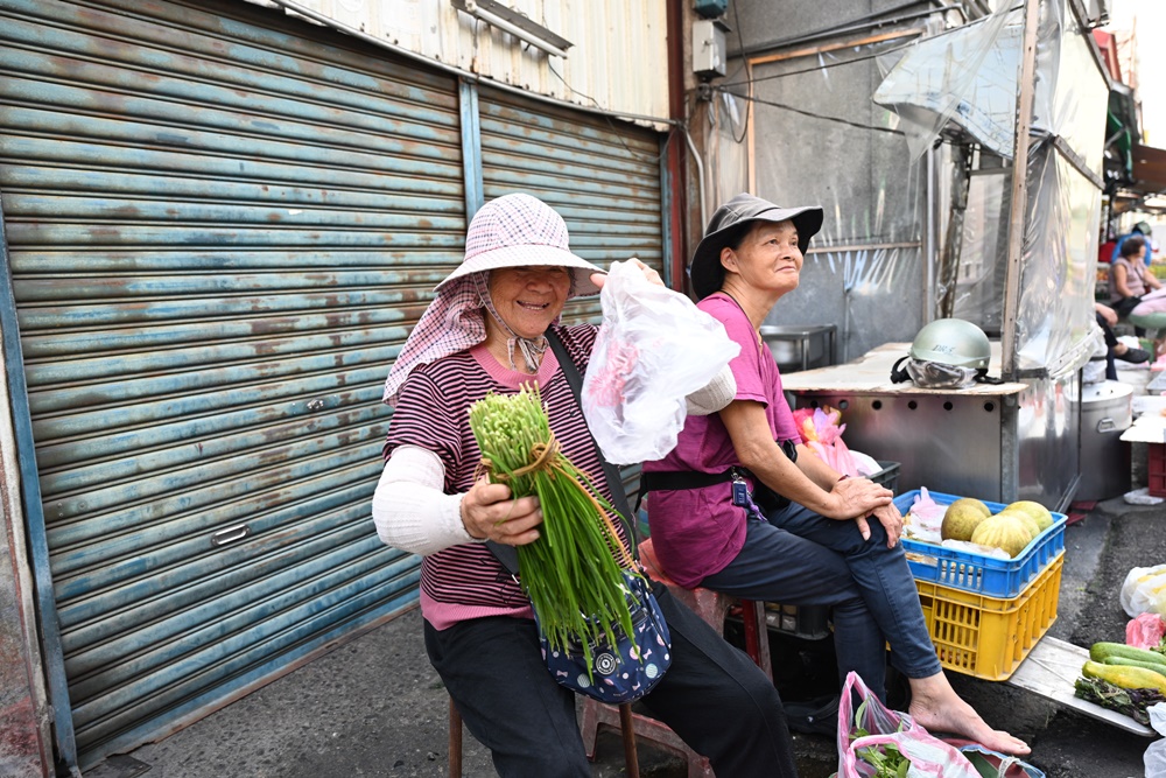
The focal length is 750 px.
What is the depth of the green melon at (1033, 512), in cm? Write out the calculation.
Endpoints: (1013, 502), (1051, 525)
Actual span ≈ 17.9 cm
Span in the image = √((1051 - 1013)² + (525 - 502)²) = 44 px
Distance from the camera = focal length · actual span / span in the image = 750 · 17.9 / 44 = 305.1 cm
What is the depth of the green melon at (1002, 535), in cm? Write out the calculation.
Endpoints: (978, 524), (1030, 542)
Actual span ≈ 20.3 cm
Span in the image = √((1030 - 978)² + (542 - 524)²) = 55 px
Distance from the camera = focal length · actual span / span in the image = 750 · 20.3 / 55 = 276.8 cm
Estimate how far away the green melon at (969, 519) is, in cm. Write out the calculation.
Endpoints: (944, 515), (991, 515)
Actual span ≈ 19.4 cm
Span in the image = 991 - 944 = 47 px
Distance from the camera = focal length · actual span / span in the image = 750 · 19.4 / 47 = 309.6 cm
